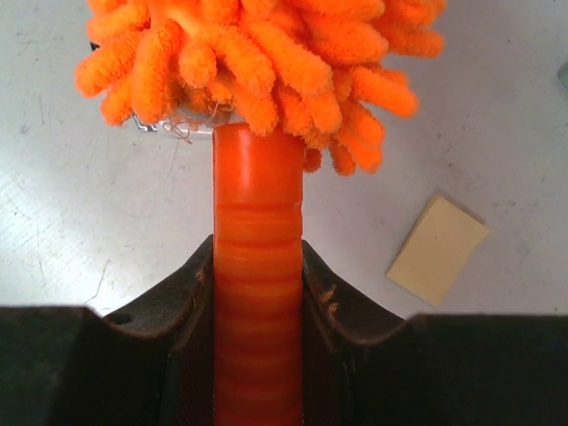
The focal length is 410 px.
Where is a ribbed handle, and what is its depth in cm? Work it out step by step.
Location: (258, 256)
Endpoints: (215, 284), (302, 284)
Apparent size = 302 - 215 = 87 px
Physical size ≈ 2.3 cm
Depth = focal length × physical size / apparent size = 410 × 2.3 / 87 = 10.8 cm
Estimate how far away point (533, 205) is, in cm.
34.2
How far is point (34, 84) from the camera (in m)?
0.303
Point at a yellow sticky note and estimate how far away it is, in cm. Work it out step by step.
Location: (446, 235)
Endpoints: (410, 290), (462, 211)
Apparent size = √((462 - 410)² + (290 - 211)²) = 95 px
Physical size ≈ 7.5 cm
Depth = focal length × physical size / apparent size = 410 × 7.5 / 95 = 32.4 cm
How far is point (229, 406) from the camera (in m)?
0.104
